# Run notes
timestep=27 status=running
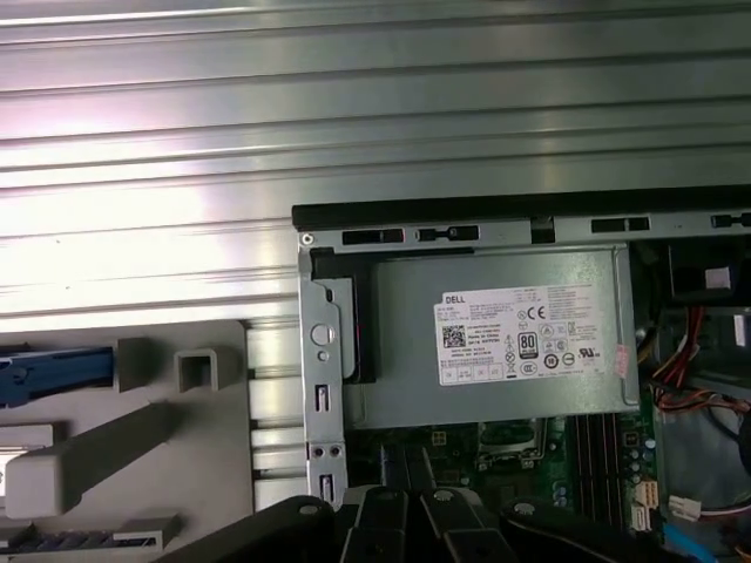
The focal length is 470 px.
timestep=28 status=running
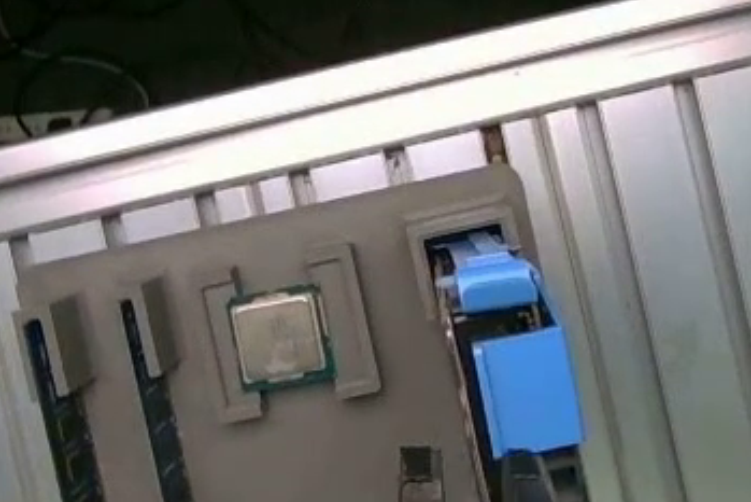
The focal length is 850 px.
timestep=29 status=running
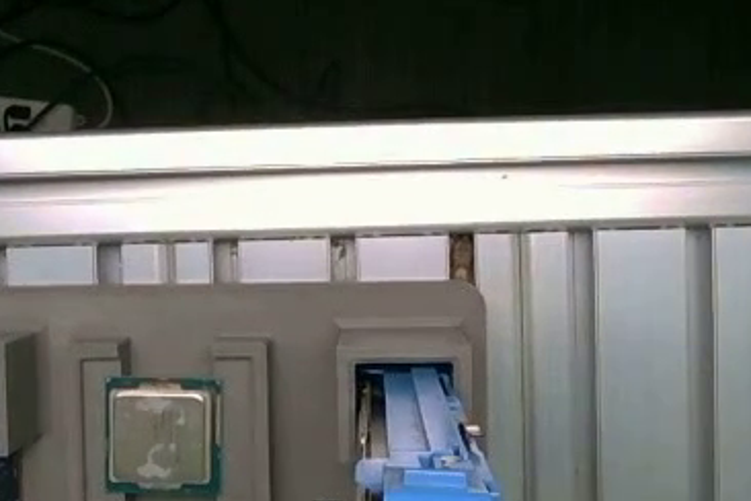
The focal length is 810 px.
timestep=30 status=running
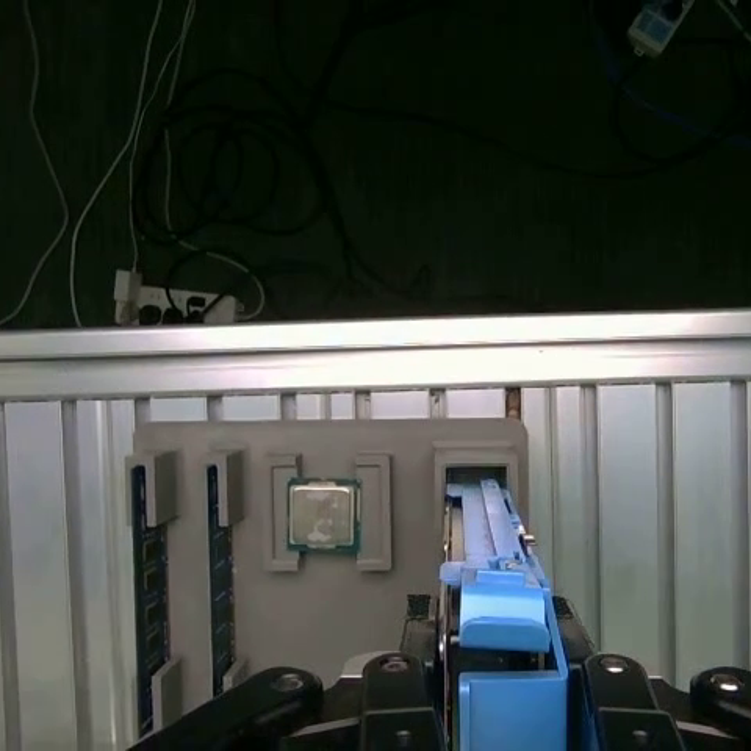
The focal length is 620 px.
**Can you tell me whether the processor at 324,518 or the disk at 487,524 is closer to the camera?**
disk

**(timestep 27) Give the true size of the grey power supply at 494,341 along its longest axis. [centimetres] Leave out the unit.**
12.0

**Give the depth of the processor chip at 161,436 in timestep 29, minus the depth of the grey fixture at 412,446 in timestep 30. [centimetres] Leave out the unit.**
-6.5

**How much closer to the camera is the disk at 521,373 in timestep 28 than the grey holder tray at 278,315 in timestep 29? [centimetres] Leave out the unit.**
7.7

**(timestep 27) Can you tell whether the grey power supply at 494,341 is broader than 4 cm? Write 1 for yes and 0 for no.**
1

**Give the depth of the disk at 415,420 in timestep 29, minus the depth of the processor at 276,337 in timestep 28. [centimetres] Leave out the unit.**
-13.7

